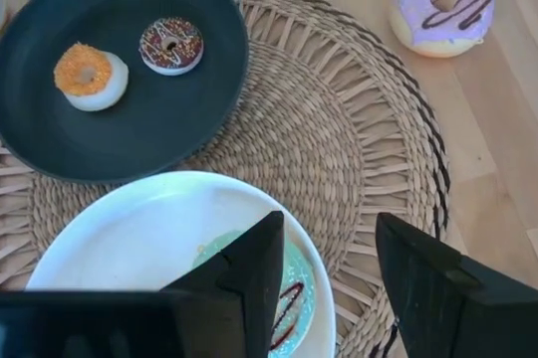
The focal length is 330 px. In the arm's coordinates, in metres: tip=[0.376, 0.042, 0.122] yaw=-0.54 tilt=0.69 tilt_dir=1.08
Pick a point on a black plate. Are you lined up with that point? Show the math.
Black plate: pixel (114, 139)
Where the gripper would land if lowered straight down: (324, 261)
Error right in the image ≈ -0.159 m
Error up in the image ≈ 0.089 m
Image right, in the arm's axes = (cos(yaw), sin(yaw)) = (cos(-0.54), sin(-0.54)) = (0.858, -0.514)
Image up, in the arm's axes = (-sin(yaw), cos(yaw)) = (0.514, 0.858)
Move = error right × image right + error up × image up = -0.159 × (0.858, -0.514) + 0.089 × (0.514, 0.858) = (-0.091, 0.158) m
Goal = tip + move = (0.376, 0.042) + (-0.091, 0.158) = (0.285, 0.200) m
Distance to move = √((-0.091)² + 0.158²) = 0.182 m
Lined up (within 0.02 m)? 0.182 ≥ 0.02, so no
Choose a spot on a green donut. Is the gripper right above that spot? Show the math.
Green donut: pixel (295, 290)
Where the gripper would land if lowered straight down: (324, 261)
Error right in the image ≈ -0.019 m
Error up in the image ≈ -0.019 m
Image right, in the arm's axes = (cos(yaw), sin(yaw)) = (cos(-0.54), sin(-0.54)) = (0.858, -0.514)
Image up, in the arm's axes = (-sin(yaw), cos(yaw)) = (0.514, 0.858)
Move = error right × image right + error up × image up = -0.019 × (0.858, -0.514) + (-0.019) × (0.514, 0.858) = (-0.026, -0.007) m
Goal = tip + move = (0.376, 0.042) + (-0.026, -0.007) = (0.350, 0.035) m
Distance to move = √((-0.026)² + (-0.007)²) = 0.027 m
Lined up (within 0.02 m)? 0.027 ≥ 0.02, so no
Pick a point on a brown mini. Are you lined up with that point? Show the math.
Brown mini: pixel (170, 45)
Where the gripper would land if lowered straight down: (324, 261)
Error right in the image ≈ -0.117 m
Error up in the image ≈ 0.162 m
Image right, in the arm's axes = (cos(yaw), sin(yaw)) = (cos(-0.54), sin(-0.54)) = (0.858, -0.514)
Image up, in the arm's axes = (-sin(yaw), cos(yaw)) = (0.514, 0.858)
Move = error right × image right + error up × image up = -0.117 × (0.858, -0.514) + 0.162 × (0.514, 0.858) = (-0.017, 0.199) m
Goal = tip + move = (0.376, 0.042) + (-0.017, 0.199) = (0.359, 0.241) m
Distance to move = √((-0.017)² + 0.199²) = 0.200 m
Lined up (within 0.02 m)? 0.200 ≥ 0.02, so no
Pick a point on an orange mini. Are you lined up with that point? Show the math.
Orange mini: pixel (84, 72)
Where the gripper would land if lowered straight down: (324, 261)
Error right in the image ≈ -0.174 m
Error up in the image ≈ 0.131 m
Image right, in the arm's axes = (cos(yaw), sin(yaw)) = (cos(-0.54), sin(-0.54)) = (0.858, -0.514)
Image up, in the arm's axes = (-sin(yaw), cos(yaw)) = (0.514, 0.858)
Move = error right × image right + error up × image up = -0.174 × (0.858, -0.514) + 0.131 × (0.514, 0.858) = (-0.082, 0.202) m
Goal = tip + move = (0.376, 0.042) + (-0.082, 0.202) = (0.294, 0.244) m
Distance to move = √((-0.082)² + 0.202²) = 0.218 m
Lined up (within 0.02 m)? 0.218 ≥ 0.02, so no
